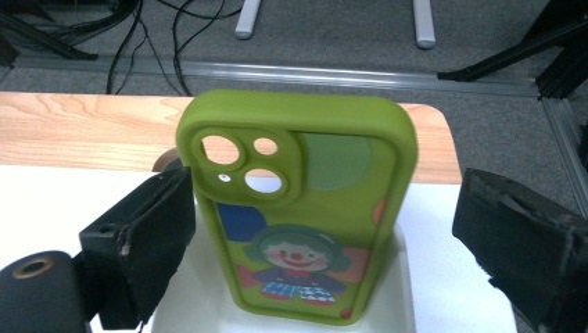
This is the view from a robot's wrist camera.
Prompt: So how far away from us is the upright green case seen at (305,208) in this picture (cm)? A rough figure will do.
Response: 11

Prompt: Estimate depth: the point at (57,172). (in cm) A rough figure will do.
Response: 25

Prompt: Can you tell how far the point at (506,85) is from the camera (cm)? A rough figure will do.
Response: 109

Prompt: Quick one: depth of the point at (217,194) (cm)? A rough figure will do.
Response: 11

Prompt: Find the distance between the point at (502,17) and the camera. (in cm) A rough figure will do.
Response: 128

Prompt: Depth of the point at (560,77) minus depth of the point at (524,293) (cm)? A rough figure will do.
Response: 94

